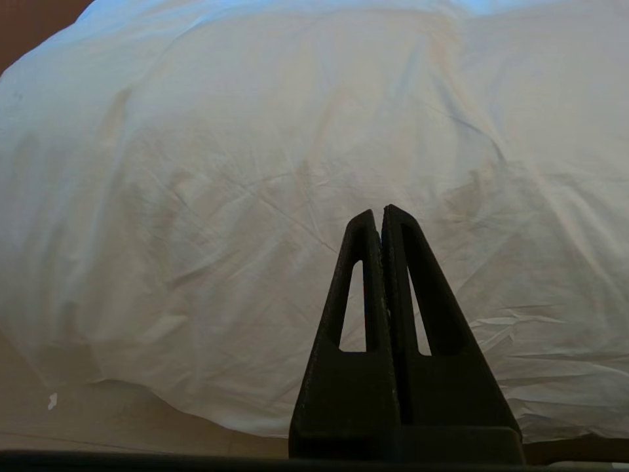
### Pick the farther one: the spot at pixel column 258, row 236 or the spot at pixel column 275, row 27.
The spot at pixel column 275, row 27

### how far away is the spot at pixel column 75, row 63 from the camera in this shot
18.3 inches

### How far does the camera sit from the spot at pixel column 606, row 405?
15.9 inches

### Depth of the spot at pixel column 198, row 88 from the viewer?
16.7 inches

### Would you say the spot at pixel column 230, row 308 sits under 40 inches away from the camera? True or false?
True

### What depth would a depth sensor at the camera report for the spot at pixel column 120, row 72?
17.7 inches

